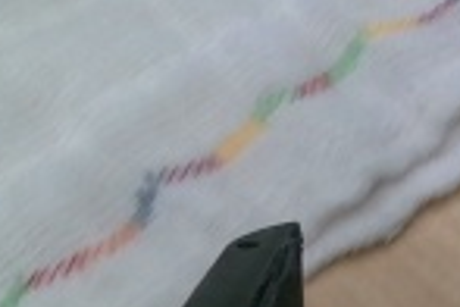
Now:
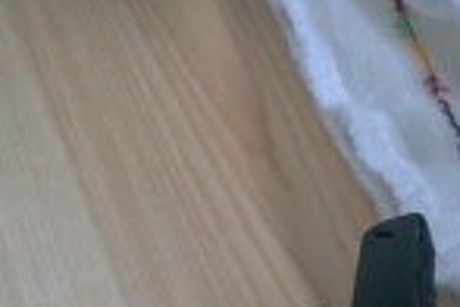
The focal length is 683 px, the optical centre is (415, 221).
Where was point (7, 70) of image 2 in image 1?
out of view
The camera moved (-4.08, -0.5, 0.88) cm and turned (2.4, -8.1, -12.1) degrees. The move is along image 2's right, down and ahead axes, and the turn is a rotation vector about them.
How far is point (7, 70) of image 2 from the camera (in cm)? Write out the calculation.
In image 1: out of view, so can't triangulate
Estimated depth ≈ 15.9 cm
